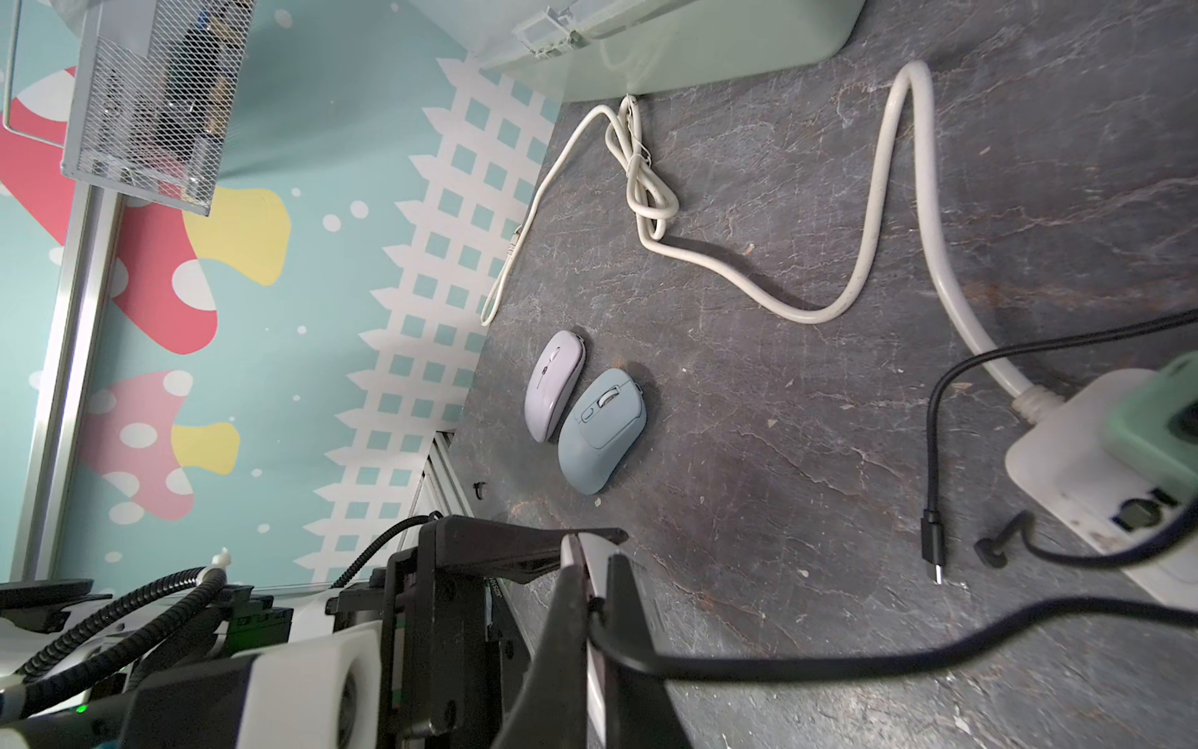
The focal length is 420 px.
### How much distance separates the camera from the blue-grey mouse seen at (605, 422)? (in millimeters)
329 mm

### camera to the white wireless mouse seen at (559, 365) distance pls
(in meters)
0.411 m

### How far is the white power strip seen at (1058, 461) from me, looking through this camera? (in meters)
0.140 m

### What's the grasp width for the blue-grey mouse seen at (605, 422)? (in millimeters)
56 mm

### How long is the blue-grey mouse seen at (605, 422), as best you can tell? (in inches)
3.8 in

